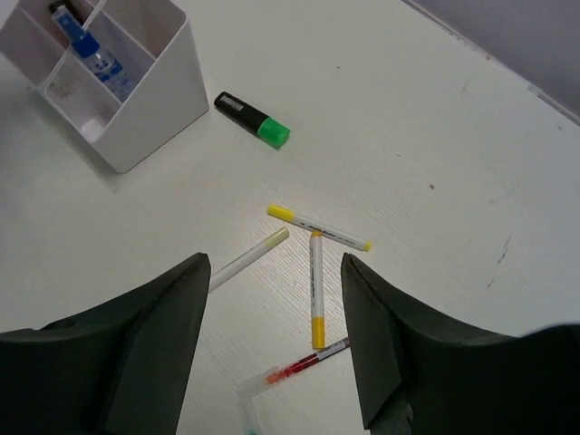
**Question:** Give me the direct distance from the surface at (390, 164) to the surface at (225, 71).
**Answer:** 25.3 cm.

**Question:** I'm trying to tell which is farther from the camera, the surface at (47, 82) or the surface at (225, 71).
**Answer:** The surface at (225, 71).

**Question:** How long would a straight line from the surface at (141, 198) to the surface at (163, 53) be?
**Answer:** 16.2 cm.

